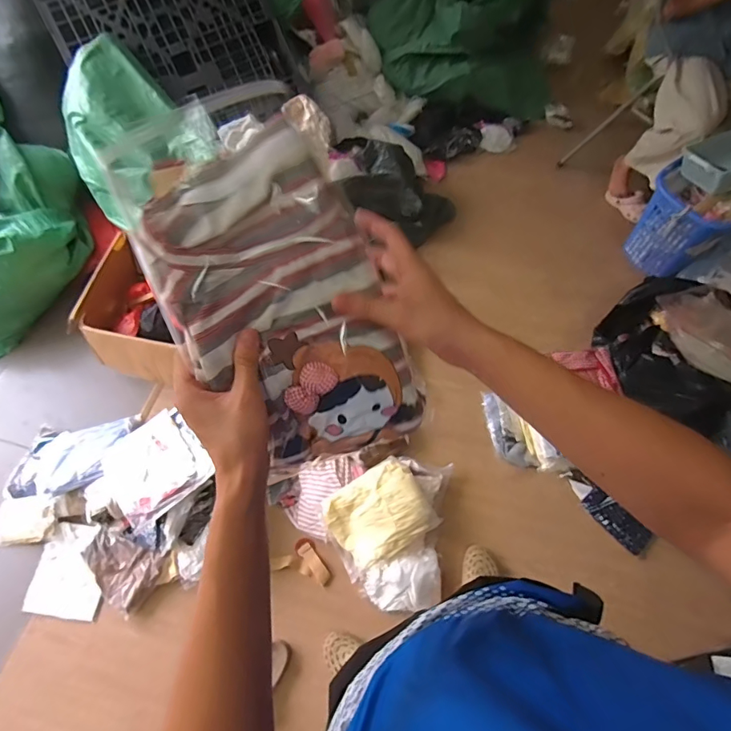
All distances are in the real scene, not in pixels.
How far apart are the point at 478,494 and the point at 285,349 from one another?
1231mm

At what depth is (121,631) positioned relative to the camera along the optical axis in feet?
4.550

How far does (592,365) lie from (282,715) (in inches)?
52.68

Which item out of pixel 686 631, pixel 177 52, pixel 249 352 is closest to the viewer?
pixel 249 352

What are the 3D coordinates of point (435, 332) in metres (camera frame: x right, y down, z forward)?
(0.059, -0.028, 0.378)

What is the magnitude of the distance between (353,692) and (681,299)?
5.105 ft

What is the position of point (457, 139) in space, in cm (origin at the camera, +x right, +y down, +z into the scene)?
(42.0, -103.3, 207.3)

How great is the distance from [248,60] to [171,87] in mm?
310

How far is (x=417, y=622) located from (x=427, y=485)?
0.929 metres

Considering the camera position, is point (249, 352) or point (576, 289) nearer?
point (249, 352)

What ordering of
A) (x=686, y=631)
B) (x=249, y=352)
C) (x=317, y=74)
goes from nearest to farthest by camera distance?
(x=249, y=352), (x=686, y=631), (x=317, y=74)

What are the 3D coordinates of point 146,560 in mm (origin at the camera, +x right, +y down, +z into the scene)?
(-650, 579, 1343)

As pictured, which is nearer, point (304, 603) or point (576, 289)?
point (304, 603)

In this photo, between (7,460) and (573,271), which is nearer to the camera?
(7,460)

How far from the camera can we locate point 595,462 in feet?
1.200

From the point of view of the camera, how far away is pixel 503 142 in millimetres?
2161

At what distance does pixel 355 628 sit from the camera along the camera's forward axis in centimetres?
133.0

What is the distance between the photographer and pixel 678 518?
1.133 feet

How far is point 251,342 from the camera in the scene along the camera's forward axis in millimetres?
386

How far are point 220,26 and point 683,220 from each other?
183.1cm

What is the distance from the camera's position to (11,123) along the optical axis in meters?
1.794

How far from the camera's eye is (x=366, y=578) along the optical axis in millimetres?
1362

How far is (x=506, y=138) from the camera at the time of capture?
85.26 inches
